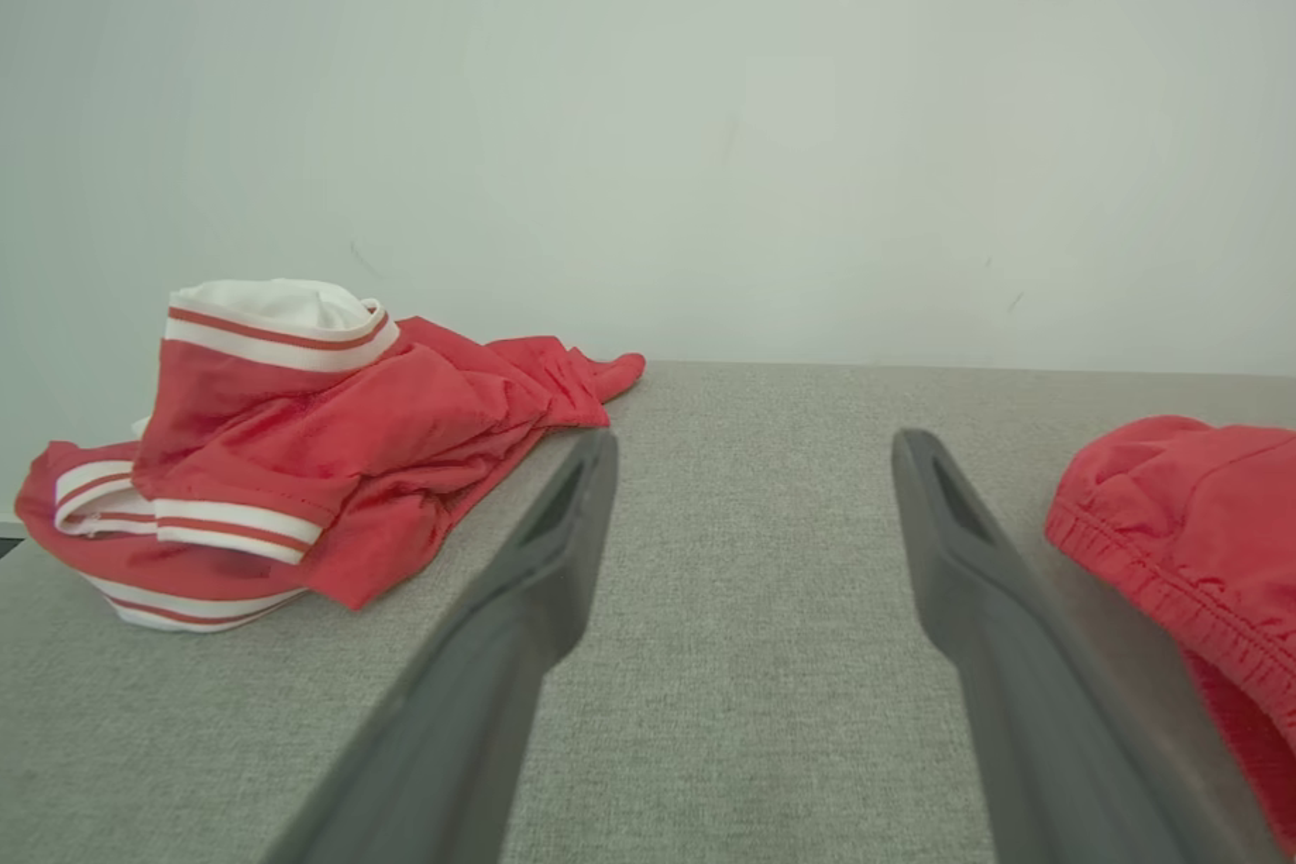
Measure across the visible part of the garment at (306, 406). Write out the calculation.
Actual size: about 12.7 cm
Endpoints: (211, 284), (426, 561)
Size in the image = sqrt((426 - 211)^2 + (561 - 284)^2) = 351 px
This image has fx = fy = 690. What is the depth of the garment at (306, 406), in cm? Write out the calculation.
Distance from the camera = focal length * actual size / size in the image = 690 * 12.7 / 351 = 25.0 cm
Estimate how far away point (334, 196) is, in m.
0.573
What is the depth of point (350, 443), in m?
0.252
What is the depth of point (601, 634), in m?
0.248
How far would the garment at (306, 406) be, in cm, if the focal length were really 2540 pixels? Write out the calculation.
Distance from the camera = focal length * actual size / size in the image = 2540 * 12.7 / 351 = 91.9 cm
